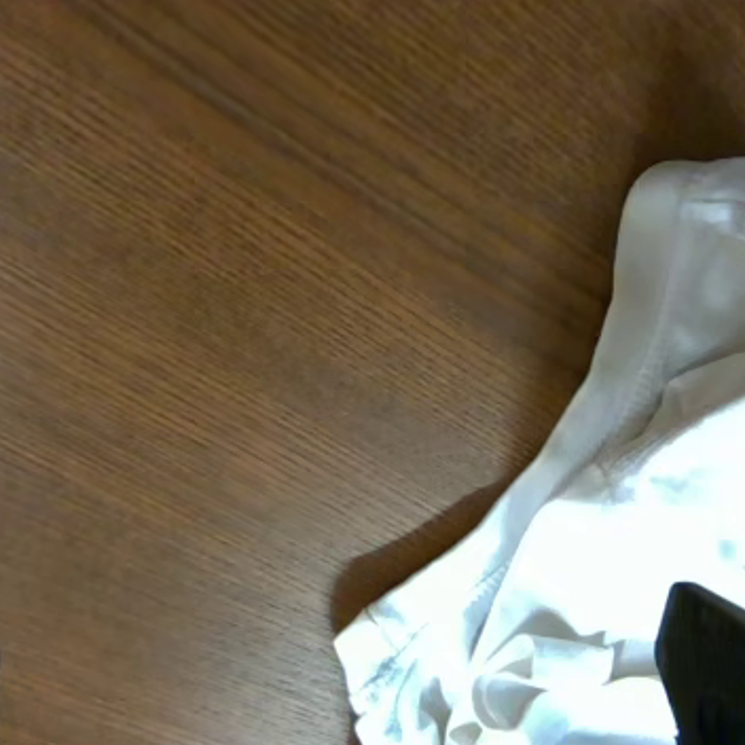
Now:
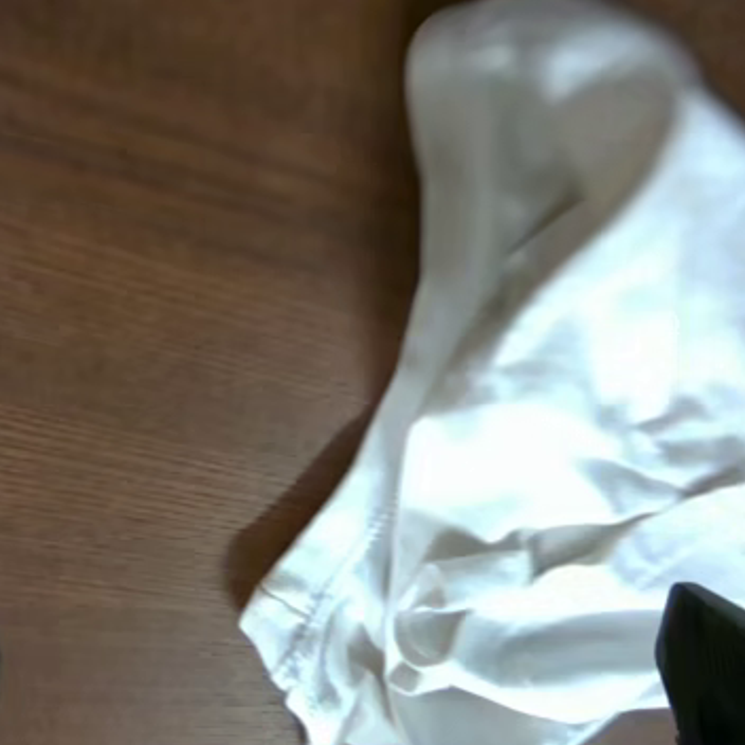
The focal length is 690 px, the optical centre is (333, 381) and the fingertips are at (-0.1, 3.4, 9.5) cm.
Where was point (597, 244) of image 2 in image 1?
out of view
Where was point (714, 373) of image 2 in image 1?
out of view
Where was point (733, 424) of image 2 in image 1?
out of view
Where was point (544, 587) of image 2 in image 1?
[620, 691]
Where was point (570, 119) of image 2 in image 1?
out of view
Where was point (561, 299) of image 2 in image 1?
[719, 430]
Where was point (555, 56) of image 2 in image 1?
out of view
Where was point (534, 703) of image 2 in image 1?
out of view
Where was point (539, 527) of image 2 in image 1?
[624, 636]
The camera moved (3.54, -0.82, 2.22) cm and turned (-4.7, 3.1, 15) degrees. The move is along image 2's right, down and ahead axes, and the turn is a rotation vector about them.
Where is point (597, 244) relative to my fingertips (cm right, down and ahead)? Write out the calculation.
Same point in image 1: out of view, so can't triangulate
Depth ≈ 17.7 cm
Right of the camera = (x − centre x) × depth ÷ focal length = (597 − 333) × 17.7 ÷ 690 = 6.8 cm
Down from the camera = (y − centre y) × depth ÷ focal length = (244 − 381) × 17.7 ÷ 690 = -3.5 cm
Offset = (right, down, depth) − fingertips = (6.8, -3.5, 17.7) − (-0.1, 3.4, 9.5) = (6.9, -6.9, 8.2) cm
Would the fingertips close on that exact spot? no
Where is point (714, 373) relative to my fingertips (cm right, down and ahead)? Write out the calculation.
Same point in image 1: out of view, so can't triangulate
Depth ≈ 20.2 cm
Right of the camera ≈ 11.3 cm
Down from the camera ≈ -0.2 cm
Offset = (right, down, depth) − fingertips = (11.3, -0.2, 20.2) − (-0.1, 3.4, 9.5) = (11.4, -3.6, 10.7) cm
Would the fingertips close on that exact spot? no
